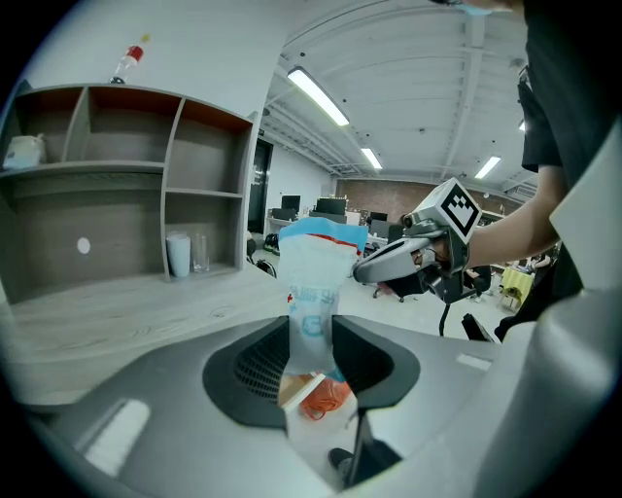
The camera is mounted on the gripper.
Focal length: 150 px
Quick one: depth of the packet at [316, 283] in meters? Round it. 0.1
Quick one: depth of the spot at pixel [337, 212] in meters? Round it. 2.5
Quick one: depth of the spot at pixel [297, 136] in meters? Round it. 3.2
